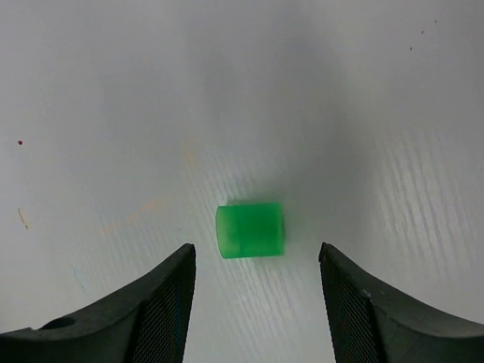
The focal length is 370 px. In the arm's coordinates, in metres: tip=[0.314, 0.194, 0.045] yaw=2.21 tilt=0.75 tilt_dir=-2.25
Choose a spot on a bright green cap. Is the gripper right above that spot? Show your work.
Bright green cap: pixel (249, 228)
Where the gripper would land: (269, 239)
Offset right in the image ~ -0.009 m
Offset up in the image ~ 0.004 m
Image right, in the arm's axes = (cos(yaw), sin(yaw)) = (cos(2.21), sin(2.21)) = (-0.597, 0.803)
Image up, in the arm's axes = (-sin(yaw), cos(yaw)) = (-0.803, -0.597)
Move = offset right * image right + offset up * image up = -0.009 * (-0.597, 0.803) + 0.004 * (-0.803, -0.597) = (0.002, -0.010) m
Target = tip + move = (0.314, 0.194) + (0.002, -0.010) = (0.316, 0.184) m
Length of the move = sqrt(0.002**2 + (-0.010)**2) = 0.010 m
Lined up (within 0.02 m)? 0.010 < 0.02, so yes
